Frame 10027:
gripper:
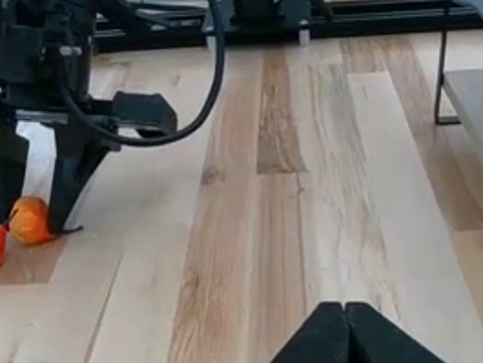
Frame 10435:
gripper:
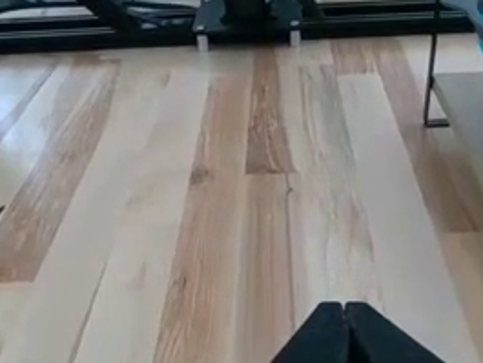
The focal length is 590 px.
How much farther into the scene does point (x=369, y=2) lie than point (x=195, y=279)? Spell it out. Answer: thirty-seven centimetres
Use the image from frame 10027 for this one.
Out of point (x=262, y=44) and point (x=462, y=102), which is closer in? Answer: point (x=462, y=102)
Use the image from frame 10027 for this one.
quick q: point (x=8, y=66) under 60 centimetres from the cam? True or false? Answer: true
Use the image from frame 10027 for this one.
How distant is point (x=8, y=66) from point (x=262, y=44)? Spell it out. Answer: thirty-eight centimetres
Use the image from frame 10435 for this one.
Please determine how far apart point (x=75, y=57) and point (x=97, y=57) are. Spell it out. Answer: three centimetres
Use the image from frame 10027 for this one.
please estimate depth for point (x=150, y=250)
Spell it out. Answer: forty-one centimetres
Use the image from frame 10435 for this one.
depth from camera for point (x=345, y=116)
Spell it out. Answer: fifty-four centimetres
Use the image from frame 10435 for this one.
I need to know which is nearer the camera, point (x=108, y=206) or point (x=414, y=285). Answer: point (x=414, y=285)
